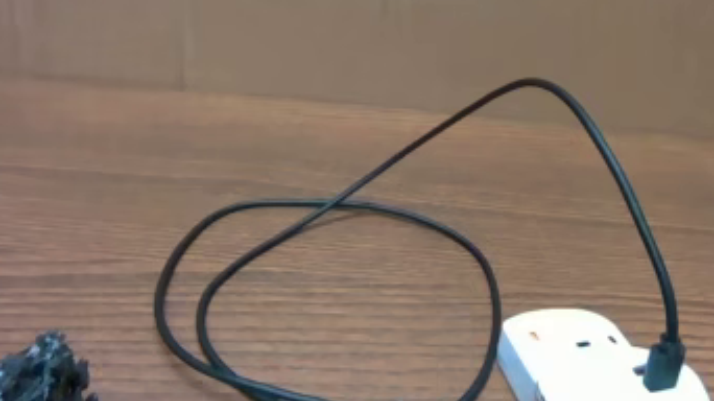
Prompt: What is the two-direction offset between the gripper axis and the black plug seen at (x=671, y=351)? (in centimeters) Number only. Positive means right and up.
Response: [9.4, -11.9]

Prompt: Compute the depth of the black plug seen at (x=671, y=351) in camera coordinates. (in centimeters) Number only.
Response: 26.6

